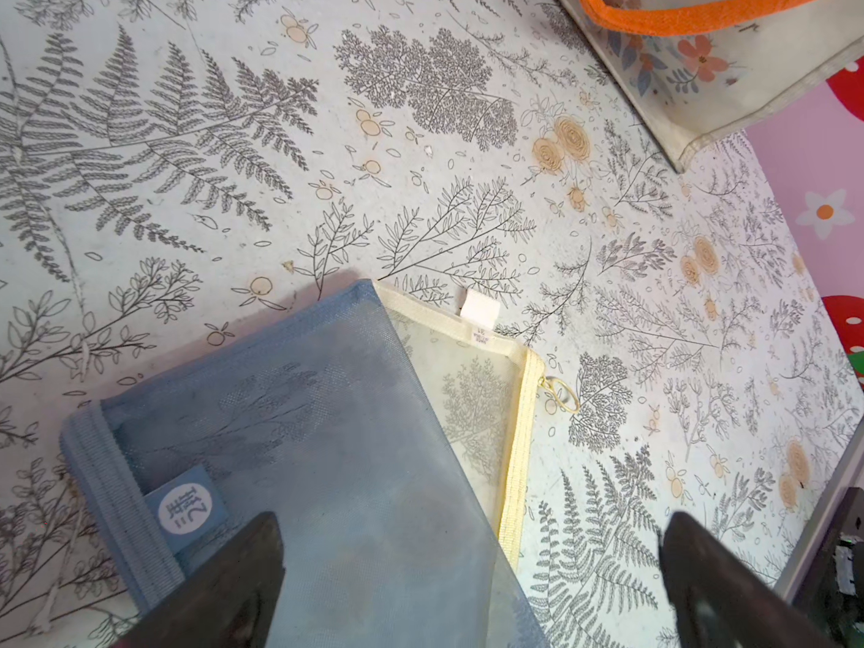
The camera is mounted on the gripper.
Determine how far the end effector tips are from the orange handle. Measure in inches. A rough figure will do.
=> 13 inches.
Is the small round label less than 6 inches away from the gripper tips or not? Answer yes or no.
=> Yes.
